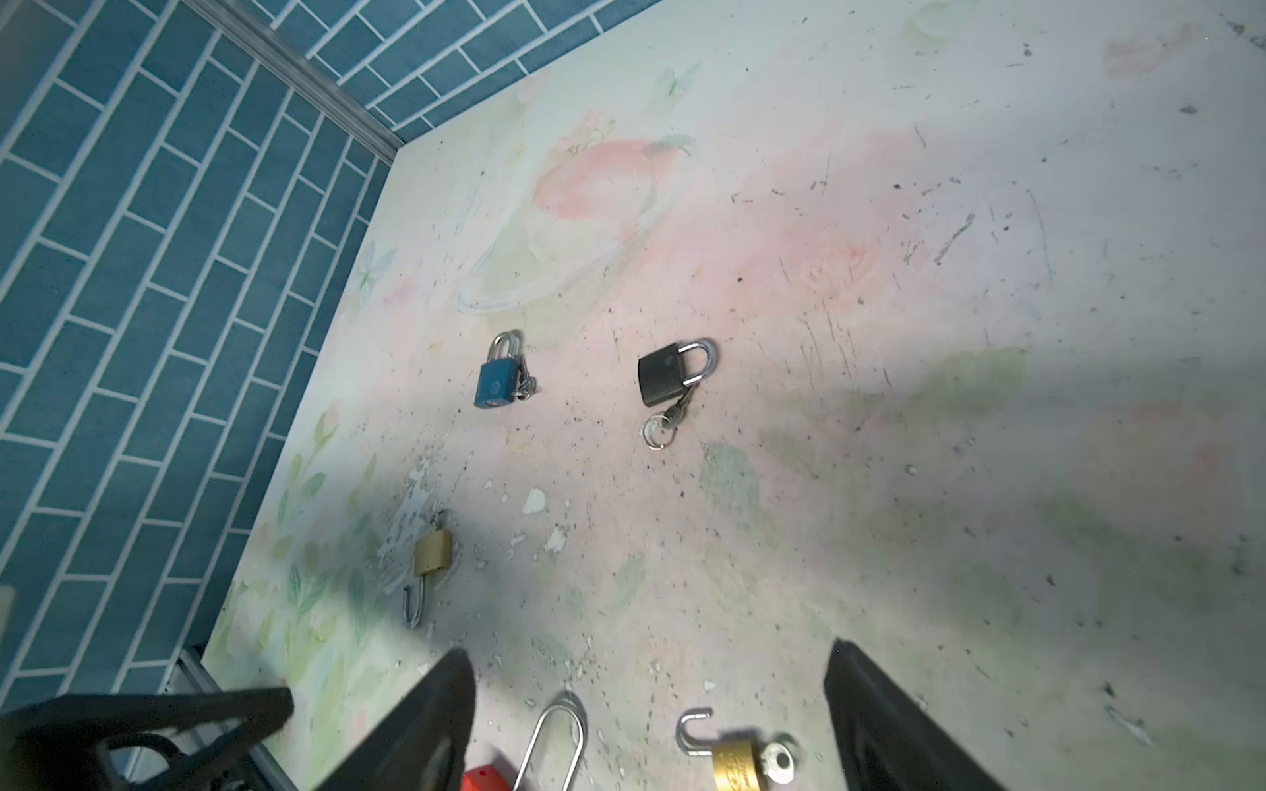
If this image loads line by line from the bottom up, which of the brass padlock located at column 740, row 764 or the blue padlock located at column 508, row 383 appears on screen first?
The brass padlock
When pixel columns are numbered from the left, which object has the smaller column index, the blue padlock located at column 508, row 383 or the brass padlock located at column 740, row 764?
The blue padlock
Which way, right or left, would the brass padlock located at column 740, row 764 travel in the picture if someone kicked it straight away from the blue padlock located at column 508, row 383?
Right
